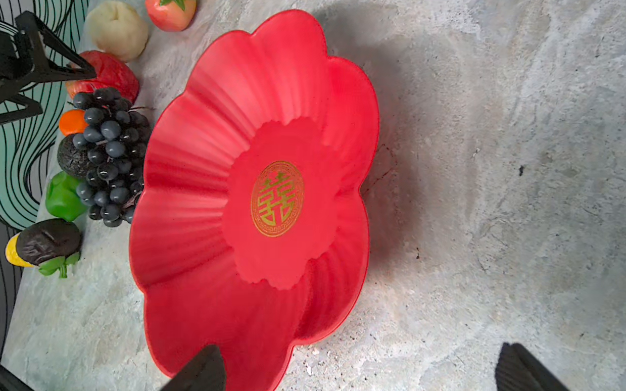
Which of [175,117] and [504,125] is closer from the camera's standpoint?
[504,125]

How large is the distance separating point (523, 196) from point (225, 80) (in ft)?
0.830

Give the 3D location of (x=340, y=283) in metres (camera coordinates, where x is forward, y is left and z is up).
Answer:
(0.203, -0.018, -0.047)

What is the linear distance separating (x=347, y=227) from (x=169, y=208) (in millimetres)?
183

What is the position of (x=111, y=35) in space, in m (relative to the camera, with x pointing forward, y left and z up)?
(0.468, 0.260, 0.198)

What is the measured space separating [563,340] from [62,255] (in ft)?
1.802

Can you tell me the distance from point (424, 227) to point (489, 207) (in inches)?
1.59

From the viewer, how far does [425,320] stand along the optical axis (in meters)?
0.199

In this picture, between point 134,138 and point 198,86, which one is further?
point 134,138

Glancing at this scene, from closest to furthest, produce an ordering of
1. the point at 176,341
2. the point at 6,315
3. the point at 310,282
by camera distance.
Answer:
the point at 310,282
the point at 176,341
the point at 6,315

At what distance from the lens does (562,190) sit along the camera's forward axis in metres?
0.164

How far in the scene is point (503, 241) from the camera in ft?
0.585

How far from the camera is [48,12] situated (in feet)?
2.329

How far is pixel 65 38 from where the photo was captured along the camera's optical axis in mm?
728

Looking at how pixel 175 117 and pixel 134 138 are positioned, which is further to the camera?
pixel 134 138

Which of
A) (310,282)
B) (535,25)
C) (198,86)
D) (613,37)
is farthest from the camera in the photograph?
(198,86)

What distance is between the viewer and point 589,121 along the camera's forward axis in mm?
160

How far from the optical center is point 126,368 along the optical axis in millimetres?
390

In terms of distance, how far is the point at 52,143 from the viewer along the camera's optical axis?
712mm

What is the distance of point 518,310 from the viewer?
17.0 centimetres

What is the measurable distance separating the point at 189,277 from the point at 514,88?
10.96 inches

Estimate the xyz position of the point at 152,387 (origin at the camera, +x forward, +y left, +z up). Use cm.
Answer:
(35.6, 14.8, -16.7)

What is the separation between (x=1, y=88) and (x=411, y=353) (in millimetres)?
439
